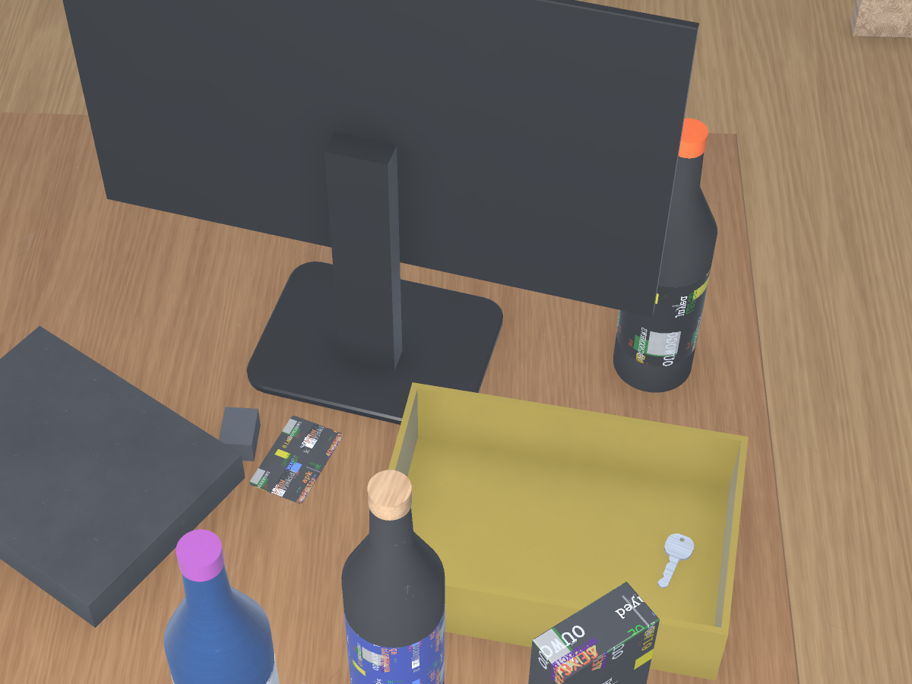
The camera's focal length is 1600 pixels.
For this image, is the camera closer to the bottle located at (x=394, y=594) or not, when compared with point (x=105, y=16)? Return JSON. -> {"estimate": true}
i need the depth for point (x=829, y=14)
Report lengths in centimeters. Return JSON. -> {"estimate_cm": 314}
distance camera the monitor located at (x=397, y=163)
Report lengths in centimeters. Return JSON. -> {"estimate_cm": 135}
Give me the range from the camera to the block located at (x=241, y=431). Report lengths in centimeters. Return JSON. -> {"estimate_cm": 146}
